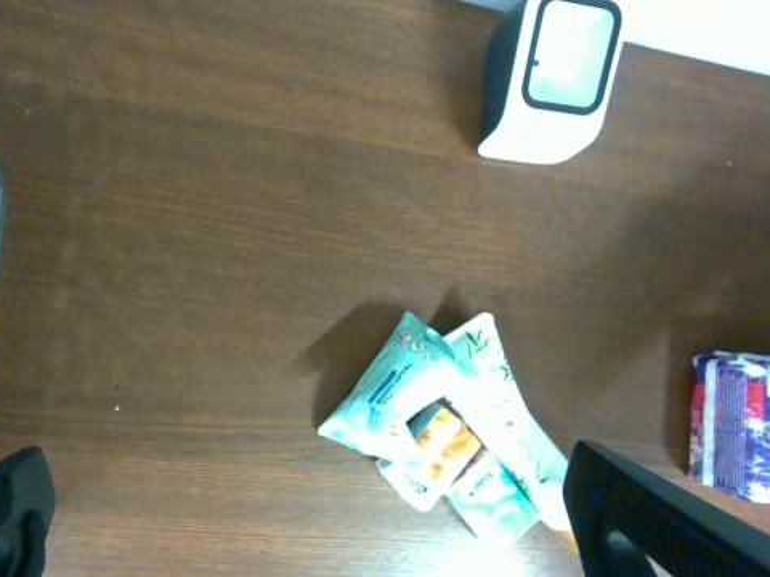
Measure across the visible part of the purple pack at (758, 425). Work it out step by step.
Actual size ~ 12.5 cm
Endpoints: (755, 501), (761, 357)
Apparent size = sqrt((761 - 755)**2 + (501 - 357)**2) = 144 px
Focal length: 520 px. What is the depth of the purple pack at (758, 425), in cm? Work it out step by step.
Distance = focal length * actual size / apparent size = 520 * 12.5 / 144 = 45.1 cm
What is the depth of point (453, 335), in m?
0.431
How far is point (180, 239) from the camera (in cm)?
42.0
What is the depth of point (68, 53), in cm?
41.0
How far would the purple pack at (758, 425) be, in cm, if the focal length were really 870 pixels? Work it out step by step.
Distance = focal length * actual size / apparent size = 870 * 12.5 / 144 = 75.5 cm
